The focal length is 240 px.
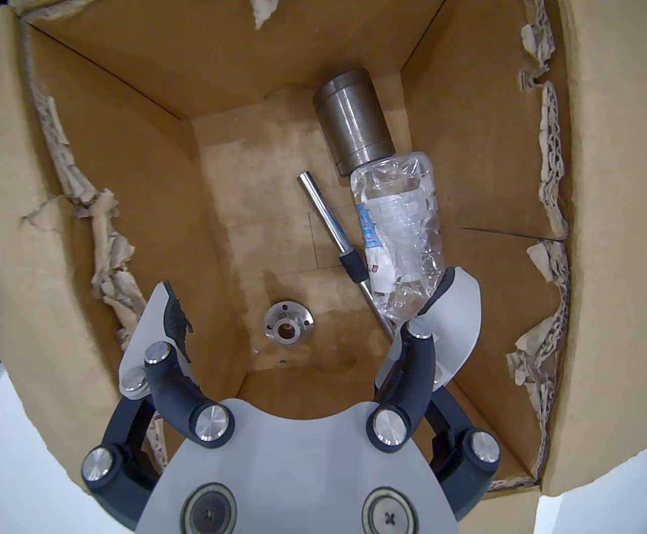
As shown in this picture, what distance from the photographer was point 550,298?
0.27 metres

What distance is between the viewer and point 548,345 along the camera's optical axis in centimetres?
27.4

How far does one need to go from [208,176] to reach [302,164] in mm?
230

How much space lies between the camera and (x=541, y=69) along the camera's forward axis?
0.22 metres

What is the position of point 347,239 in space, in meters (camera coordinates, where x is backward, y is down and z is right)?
(-0.581, -0.049, 0.087)

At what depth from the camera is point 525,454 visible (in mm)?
329

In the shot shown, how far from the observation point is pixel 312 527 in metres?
0.10

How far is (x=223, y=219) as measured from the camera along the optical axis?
0.61 m

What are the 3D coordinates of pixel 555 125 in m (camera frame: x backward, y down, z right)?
(-0.228, -0.143, 0.261)

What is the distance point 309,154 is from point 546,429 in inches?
25.08

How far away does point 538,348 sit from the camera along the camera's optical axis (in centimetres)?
28.7

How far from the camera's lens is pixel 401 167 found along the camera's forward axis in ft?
1.54
